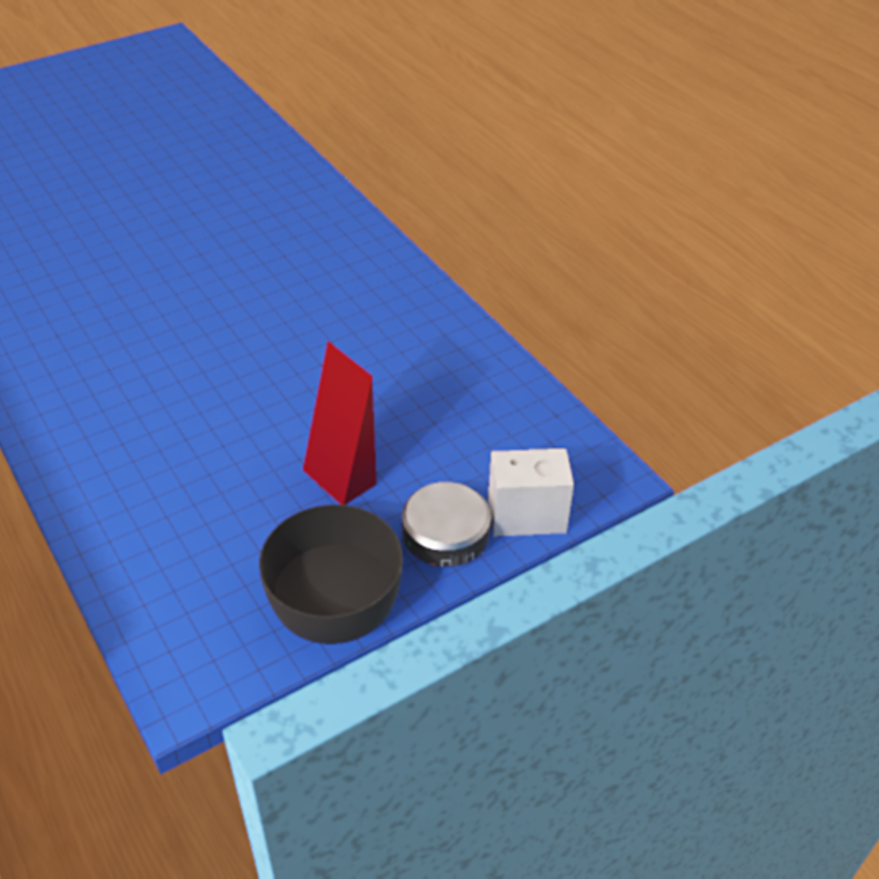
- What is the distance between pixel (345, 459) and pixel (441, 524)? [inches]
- 4.6 inches
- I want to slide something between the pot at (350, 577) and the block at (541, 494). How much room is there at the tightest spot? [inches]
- 4.0 inches
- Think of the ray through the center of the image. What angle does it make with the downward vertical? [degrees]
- 44 degrees
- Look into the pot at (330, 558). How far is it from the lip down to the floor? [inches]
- 2.0 inches
